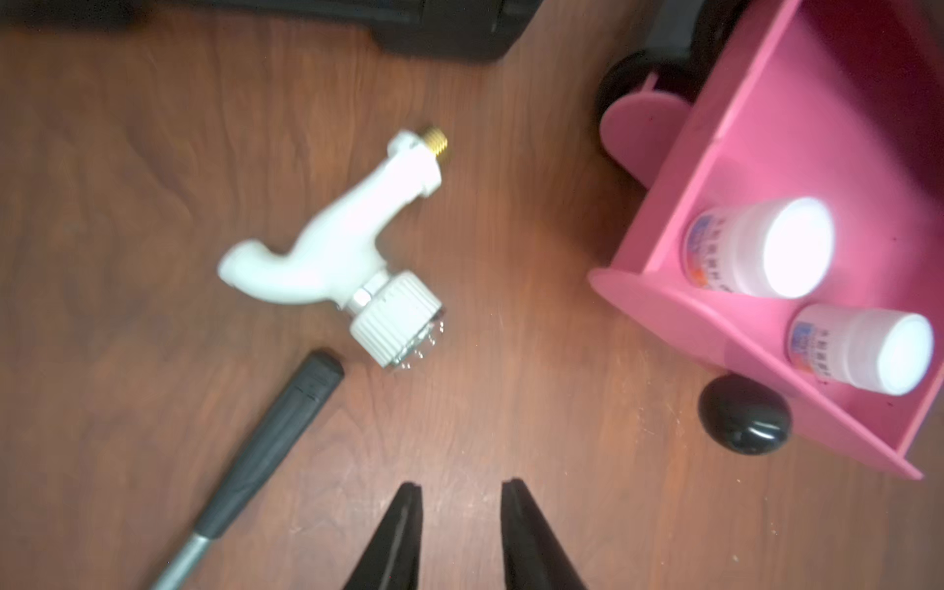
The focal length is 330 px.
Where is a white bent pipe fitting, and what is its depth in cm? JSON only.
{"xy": [332, 267], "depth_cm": 13.8}
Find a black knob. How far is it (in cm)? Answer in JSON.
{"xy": [742, 410], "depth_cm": 12.8}
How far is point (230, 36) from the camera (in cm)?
14.4
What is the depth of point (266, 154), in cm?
14.9
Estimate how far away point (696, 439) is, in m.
0.238
